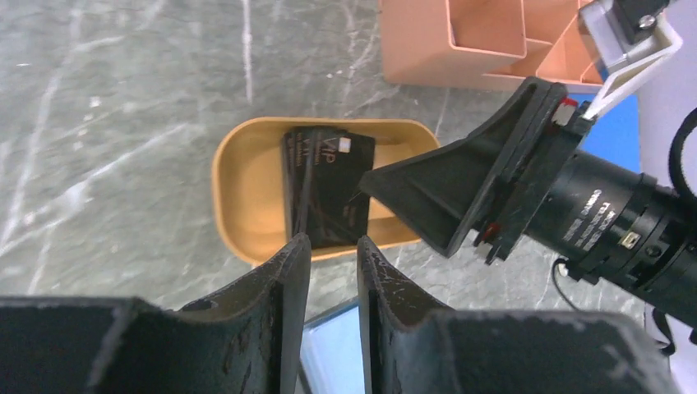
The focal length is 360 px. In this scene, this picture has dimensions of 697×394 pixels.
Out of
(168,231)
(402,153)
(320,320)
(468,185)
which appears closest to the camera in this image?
(468,185)

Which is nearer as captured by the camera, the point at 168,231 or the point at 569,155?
the point at 569,155

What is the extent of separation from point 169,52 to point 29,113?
0.093m

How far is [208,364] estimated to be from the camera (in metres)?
0.051

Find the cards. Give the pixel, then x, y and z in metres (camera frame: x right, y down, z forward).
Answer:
(327, 187), at (-0.015, -0.009, 0.272)

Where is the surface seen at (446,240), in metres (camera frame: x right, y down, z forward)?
(0.055, 0.023, 0.198)

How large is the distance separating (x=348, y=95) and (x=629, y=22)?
19.9cm

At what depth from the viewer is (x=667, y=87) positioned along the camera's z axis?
0.560 m

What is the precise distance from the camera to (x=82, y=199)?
0.228 m

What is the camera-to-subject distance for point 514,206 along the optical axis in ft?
0.587

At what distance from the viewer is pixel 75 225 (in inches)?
8.90

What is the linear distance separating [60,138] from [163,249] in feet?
0.312

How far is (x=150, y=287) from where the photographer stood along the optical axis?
0.245 m

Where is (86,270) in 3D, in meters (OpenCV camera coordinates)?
(-0.170, 0.046, 0.229)

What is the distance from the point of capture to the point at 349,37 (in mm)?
315

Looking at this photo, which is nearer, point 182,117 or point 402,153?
point 182,117

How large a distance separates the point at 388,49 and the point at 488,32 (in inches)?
3.46

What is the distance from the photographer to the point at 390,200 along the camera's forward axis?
0.733 ft
